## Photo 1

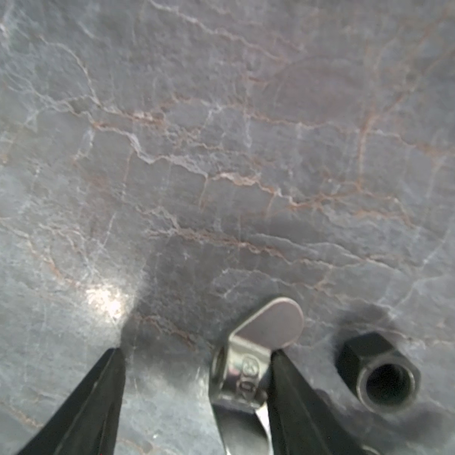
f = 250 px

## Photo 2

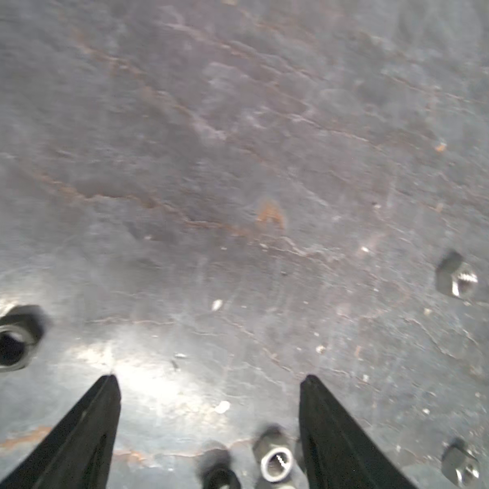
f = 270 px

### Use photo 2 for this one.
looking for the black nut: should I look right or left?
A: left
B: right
A

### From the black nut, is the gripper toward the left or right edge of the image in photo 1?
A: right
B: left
B

